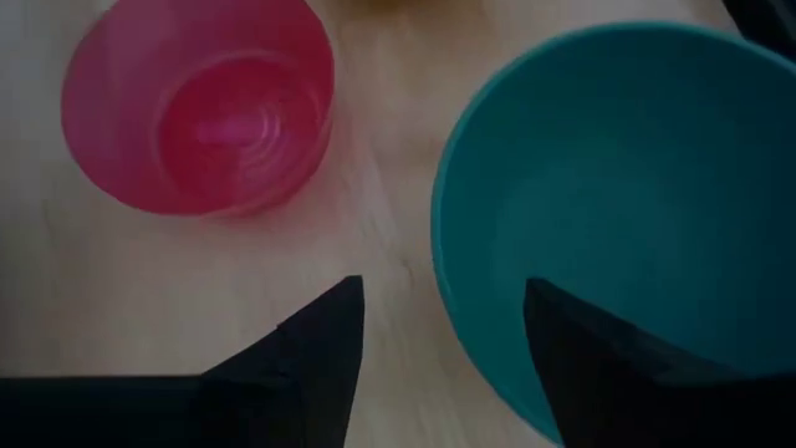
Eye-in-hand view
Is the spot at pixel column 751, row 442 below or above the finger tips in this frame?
below
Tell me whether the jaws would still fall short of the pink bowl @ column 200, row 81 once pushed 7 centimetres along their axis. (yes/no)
yes
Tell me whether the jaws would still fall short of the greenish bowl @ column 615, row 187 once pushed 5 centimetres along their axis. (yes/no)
yes
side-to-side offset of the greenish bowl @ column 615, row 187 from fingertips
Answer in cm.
8.5 centimetres to the right
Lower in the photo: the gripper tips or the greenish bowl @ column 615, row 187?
the gripper tips
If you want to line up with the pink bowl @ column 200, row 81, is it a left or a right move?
left
